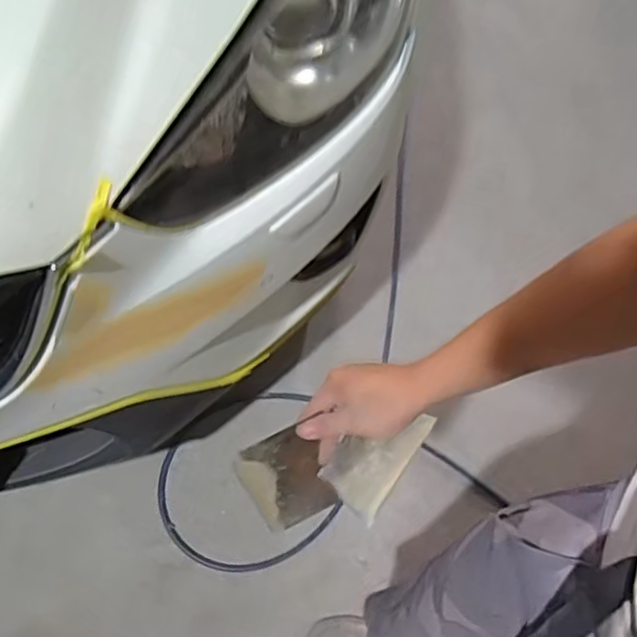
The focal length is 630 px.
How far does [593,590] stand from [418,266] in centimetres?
118.1

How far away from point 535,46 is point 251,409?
4.303ft

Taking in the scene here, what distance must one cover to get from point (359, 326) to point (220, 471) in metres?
0.446

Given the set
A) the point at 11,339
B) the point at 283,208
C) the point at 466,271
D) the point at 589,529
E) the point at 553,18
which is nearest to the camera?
the point at 589,529

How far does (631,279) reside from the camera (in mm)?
441

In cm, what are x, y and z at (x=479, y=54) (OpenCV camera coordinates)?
(45.0, -74.1, 179.5)

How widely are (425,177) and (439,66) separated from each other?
0.304 meters

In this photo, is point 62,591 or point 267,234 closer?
point 267,234

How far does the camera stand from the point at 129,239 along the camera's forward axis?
1.969 feet

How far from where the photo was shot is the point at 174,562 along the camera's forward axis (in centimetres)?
121.1

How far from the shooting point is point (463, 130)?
5.999 ft

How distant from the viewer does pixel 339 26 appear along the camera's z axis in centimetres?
67.8

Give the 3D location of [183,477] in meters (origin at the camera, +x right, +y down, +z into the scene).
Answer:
(-0.273, 0.322, 1.264)

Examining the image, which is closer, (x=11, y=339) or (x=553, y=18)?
(x=11, y=339)

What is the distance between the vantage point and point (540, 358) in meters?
0.506

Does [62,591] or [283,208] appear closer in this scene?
[283,208]

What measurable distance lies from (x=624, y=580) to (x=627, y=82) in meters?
1.825

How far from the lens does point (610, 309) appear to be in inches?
18.07

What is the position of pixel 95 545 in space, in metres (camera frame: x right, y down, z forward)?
(-0.425, 0.431, 1.183)

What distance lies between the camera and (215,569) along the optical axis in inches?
47.97

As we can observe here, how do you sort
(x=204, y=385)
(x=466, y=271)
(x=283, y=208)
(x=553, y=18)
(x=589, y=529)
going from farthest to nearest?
1. (x=553, y=18)
2. (x=466, y=271)
3. (x=204, y=385)
4. (x=283, y=208)
5. (x=589, y=529)

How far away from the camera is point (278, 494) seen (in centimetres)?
73.3

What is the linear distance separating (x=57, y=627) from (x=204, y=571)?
28.2 cm
